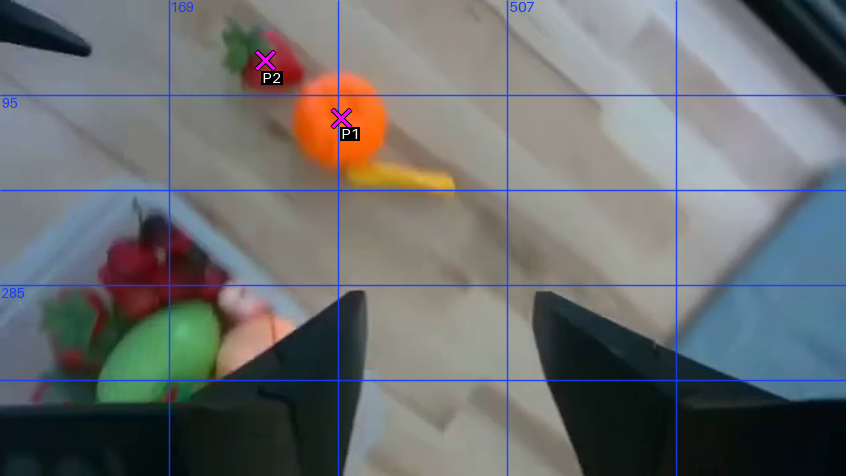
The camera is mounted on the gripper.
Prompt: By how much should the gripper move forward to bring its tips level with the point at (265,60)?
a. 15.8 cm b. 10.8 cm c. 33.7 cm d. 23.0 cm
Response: a.

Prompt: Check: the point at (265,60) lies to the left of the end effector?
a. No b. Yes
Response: b.

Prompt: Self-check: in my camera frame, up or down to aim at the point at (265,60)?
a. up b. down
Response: a.

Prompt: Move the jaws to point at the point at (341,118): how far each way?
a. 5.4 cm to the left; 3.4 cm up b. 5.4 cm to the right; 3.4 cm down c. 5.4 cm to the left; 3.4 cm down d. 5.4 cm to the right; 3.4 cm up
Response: a.

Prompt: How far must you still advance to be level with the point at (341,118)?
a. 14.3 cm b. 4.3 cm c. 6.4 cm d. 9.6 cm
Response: a.

